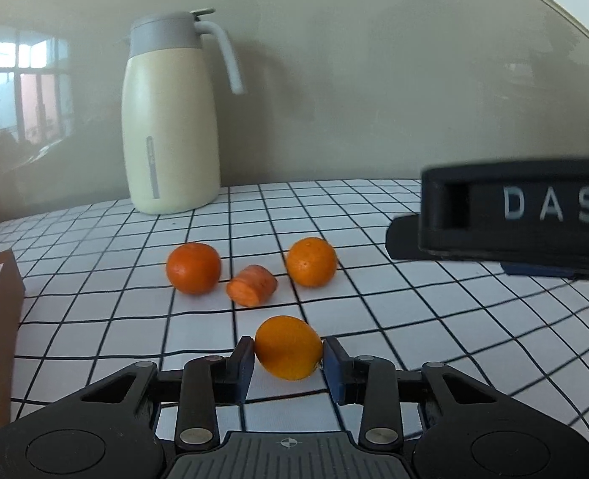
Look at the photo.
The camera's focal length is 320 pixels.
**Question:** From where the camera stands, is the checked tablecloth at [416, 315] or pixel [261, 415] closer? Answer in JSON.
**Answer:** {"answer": "pixel [261, 415]"}

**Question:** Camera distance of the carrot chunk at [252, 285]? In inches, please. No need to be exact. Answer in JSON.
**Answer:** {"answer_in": 8}

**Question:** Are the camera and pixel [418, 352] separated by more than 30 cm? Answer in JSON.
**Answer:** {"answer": false}

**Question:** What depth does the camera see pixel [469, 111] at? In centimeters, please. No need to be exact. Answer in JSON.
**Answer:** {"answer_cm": 55}

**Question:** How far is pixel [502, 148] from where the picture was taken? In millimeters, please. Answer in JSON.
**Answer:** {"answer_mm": 594}

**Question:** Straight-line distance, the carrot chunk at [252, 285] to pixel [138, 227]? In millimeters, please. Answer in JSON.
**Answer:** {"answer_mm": 225}

